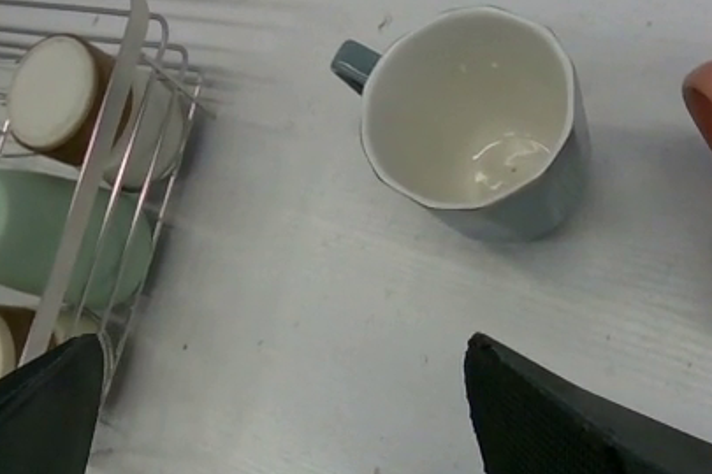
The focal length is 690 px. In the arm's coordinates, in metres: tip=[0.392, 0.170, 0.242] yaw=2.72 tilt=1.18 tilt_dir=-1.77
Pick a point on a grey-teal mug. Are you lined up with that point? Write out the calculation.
Grey-teal mug: at (473, 113)
Going straight down, the gripper lands at: (504, 378)
Error right in the image ≈ 0.005 m, after correcting for the viewing angle (in raw pixels, the point is left of the landing spot)
Error up in the image ≈ 0.122 m
Image right, in the arm's axes = (cos(yaw), sin(yaw)) = (cos(2.72), sin(2.72)) = (-0.912, 0.409)
Image up, in the arm's axes = (-sin(yaw), cos(yaw)) = (-0.409, -0.912)
Move = error right * image right + error up * image up = 0.005 * (-0.912, 0.409) + 0.122 * (-0.409, -0.912) = (-0.054, -0.109) m
Target = tip + move = (0.392, 0.170) + (-0.054, -0.109) = (0.338, 0.061) m
Length of the move = sqrt((-0.054)^2 + (-0.109)^2) = 0.122 m
Lined up (within 0.02 m)? 0.122 >= 0.02, so no
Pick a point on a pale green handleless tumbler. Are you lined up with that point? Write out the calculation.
Pale green handleless tumbler: at (4, 216)
Going straight down, the gripper lands at: (504, 378)
Error right in the image ≈ -0.211 m
Error up in the image ≈ 0.080 m
Image right, in the arm's axes = (cos(yaw), sin(yaw)) = (cos(2.72), sin(2.72)) = (-0.912, 0.409)
Image up, in the arm's axes = (-sin(yaw), cos(yaw)) = (-0.409, -0.912)
Move = error right * image right + error up * image up = -0.211 * (-0.912, 0.409) + 0.080 * (-0.409, -0.912) = (0.160, -0.159) m
Target = tip + move = (0.392, 0.170) + (0.160, -0.159) = (0.552, 0.011) m
Length of the move = sqrt(0.160^2 + (-0.159)^2) = 0.226 m
Lined up (within 0.02 m)? 0.226 >= 0.02, so no
